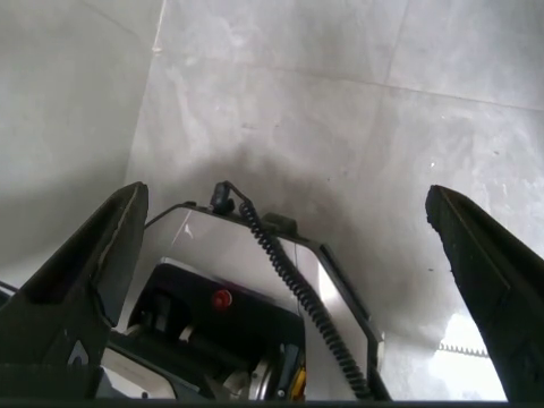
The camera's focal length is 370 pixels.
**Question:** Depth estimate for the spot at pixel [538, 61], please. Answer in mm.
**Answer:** Around 650 millimetres.

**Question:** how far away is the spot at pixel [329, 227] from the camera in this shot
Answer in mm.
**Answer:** Estimated at 773 millimetres.

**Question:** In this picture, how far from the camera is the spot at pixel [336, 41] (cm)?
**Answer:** Around 77.2 centimetres.

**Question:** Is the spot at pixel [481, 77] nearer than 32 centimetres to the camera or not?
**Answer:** no

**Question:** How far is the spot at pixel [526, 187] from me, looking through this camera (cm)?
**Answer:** Somewhere near 65.5 centimetres.

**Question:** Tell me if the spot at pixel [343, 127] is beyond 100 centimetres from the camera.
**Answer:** no

